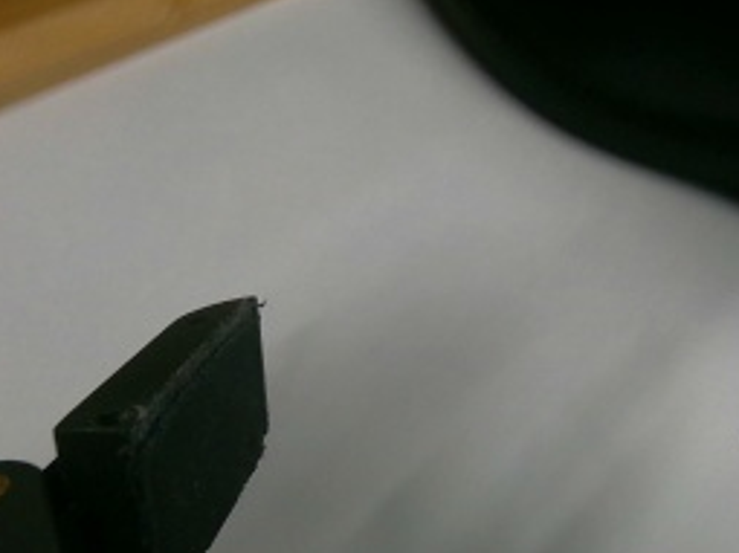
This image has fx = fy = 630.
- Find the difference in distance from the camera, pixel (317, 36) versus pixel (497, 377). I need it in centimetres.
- Roughly 7.1 centimetres
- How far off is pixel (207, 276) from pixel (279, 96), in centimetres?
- Roughly 7.0 centimetres
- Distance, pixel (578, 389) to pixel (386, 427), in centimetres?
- Roughly 4.9 centimetres
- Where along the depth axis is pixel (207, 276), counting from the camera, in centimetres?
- Roughly 17.4 centimetres
